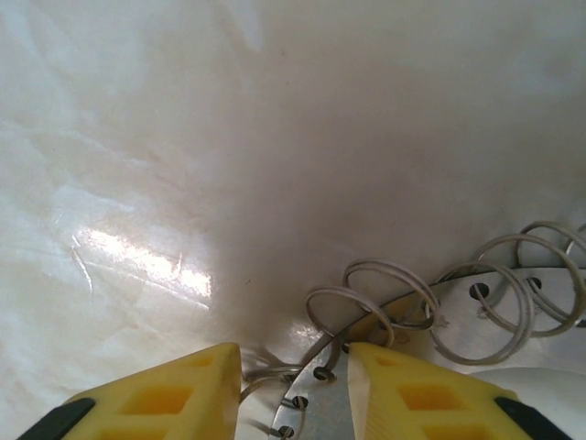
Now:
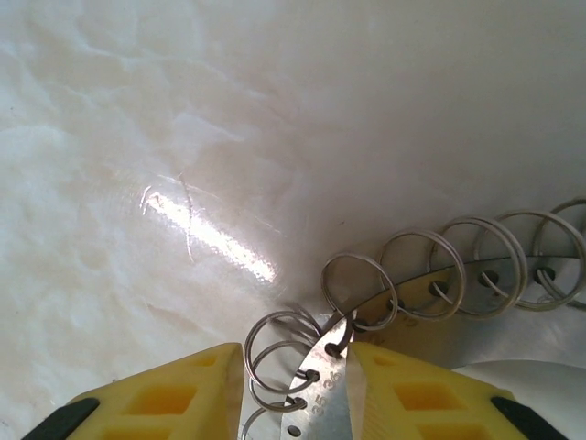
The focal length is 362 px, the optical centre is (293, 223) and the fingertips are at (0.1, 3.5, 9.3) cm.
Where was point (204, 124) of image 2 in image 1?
[88, 196]
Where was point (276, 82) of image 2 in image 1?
[157, 149]
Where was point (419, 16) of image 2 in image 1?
[291, 77]
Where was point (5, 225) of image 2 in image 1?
out of view
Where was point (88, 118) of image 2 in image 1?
out of view
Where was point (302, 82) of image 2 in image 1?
[185, 147]
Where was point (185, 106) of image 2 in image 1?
[65, 179]
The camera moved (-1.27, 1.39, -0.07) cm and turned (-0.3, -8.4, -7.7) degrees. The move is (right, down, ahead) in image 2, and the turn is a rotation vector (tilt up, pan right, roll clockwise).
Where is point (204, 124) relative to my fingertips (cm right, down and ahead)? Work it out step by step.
In image 1: (88, 196)
Lens distortion: small
With the camera's turn undone = (88, 196) rotated by (0.3, 8.4, 7.7) degrees = (158, 174)
Shift in y = 174 - 124 = 50 px
Pixels from centre = 174 - 223 = -49 px
Depth = (focal length * move down - pixels from centre * move ahead) / shift = (362 * 1.39 - (-49) * (-0.07)) / 50 = (503.18 - 3.43) / 50 = 499.75 / 50 = 10.0 cm
Right of the camera = (x - centre x) * depth / focal length = (204 - 293) * 10.0 / 362 = -2.5 cm
Down from the camera = (y - centre y) * depth / focal length = (124 - 223) * 10.0 / 362 = -2.7 cm
From the fingertips = (right, down, depth) - fingertips = (-2.5, -2.7, 10.0) - (0.1, 3.5, 9.3) = (-2.6, -6.2, 0.7) cm
Between the fingers? no
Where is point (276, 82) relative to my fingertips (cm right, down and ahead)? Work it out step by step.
In image 1: (157, 149)
Lens distortion: small
With the camera's turn undone = (157, 149) rotated by (0.3, 8.4, 7.7) degrees = (225, 137)
Shift in y = 137 - 82 = 55 px
Pixels from centre = 137 - 223 = -86 px
Depth = (focal length * move down - pixels from centre * move ahead) / shift = (362 * 1.39 - (-86) * (-0.07)) / 55 = (503.18 - 6.02) / 55 = 497.16 / 55 = 9.0 cm
Right of the camera = (x - centre x) * depth / focal length = (276 - 293) * 9.0 / 362 = -0.4 cm
Down from the camera = (y - centre y) * depth / focal length = (82 - 223) * 9.0 / 362 = -3.5 cm
From the fingertips = (right, down, depth) - fingertips = (-0.4, -3.5, 9.0) - (0.1, 3.5, 9.3) = (-0.5, -7.0, -0.3) cm
Between the fingers? no
